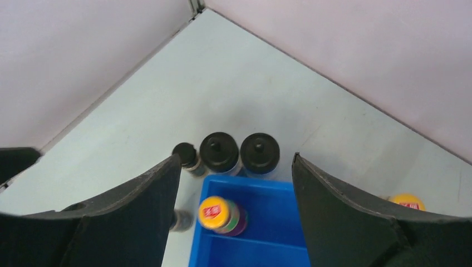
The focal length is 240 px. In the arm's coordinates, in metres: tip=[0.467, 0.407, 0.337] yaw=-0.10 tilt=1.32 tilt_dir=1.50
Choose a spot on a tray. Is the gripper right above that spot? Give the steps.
Tray: at (261, 214)
Going straight down, the gripper lands at: (258, 213)
Gap right in the picture ~ 0.006 m
Gap up in the picture ~ -0.001 m
Picture right, in the arm's axes = (cos(yaw), sin(yaw)) = (cos(-0.10), sin(-0.10)) = (0.995, -0.100)
Picture up, in the arm's axes = (-sin(yaw), cos(yaw)) = (0.100, 0.995)
Move = gap right * picture right + gap up * picture up = 0.006 * (0.995, -0.100) + (-0.001) * (0.100, 0.995) = (0.006, -0.002) m
New position = tip + move = (0.467, 0.407) + (0.006, -0.002) = (0.473, 0.405) m
Distance to move = sqrt(0.006**2 + (-0.002)**2) = 0.006 m
Lined up (within 0.02 m)? 0.006 < 0.02, so yes
